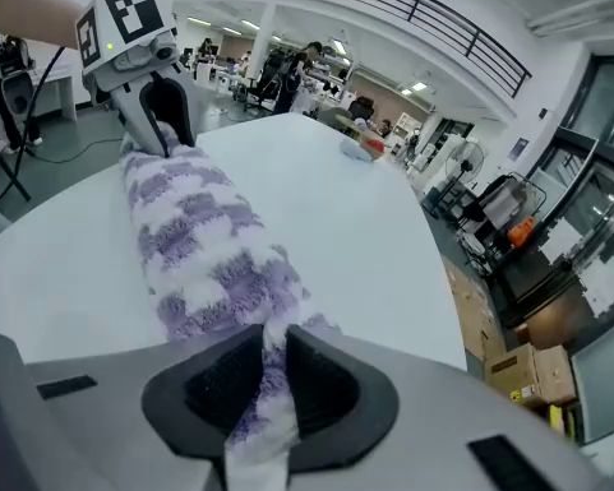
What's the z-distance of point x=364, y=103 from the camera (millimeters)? The depth is 3170 millimeters.
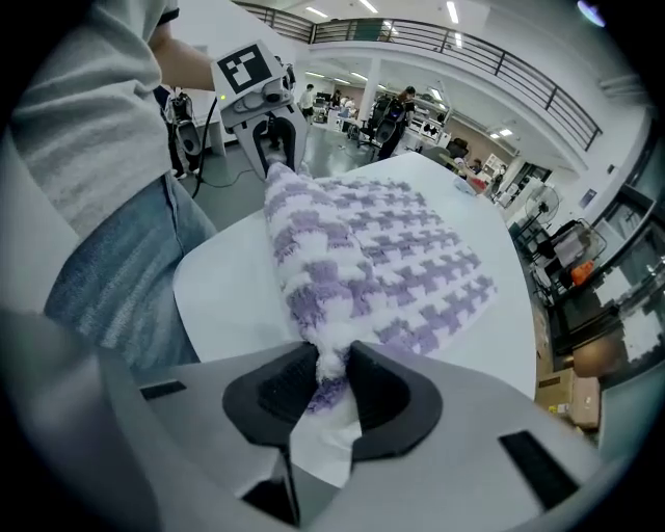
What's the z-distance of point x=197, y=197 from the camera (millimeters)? The depth is 1466 millimeters.
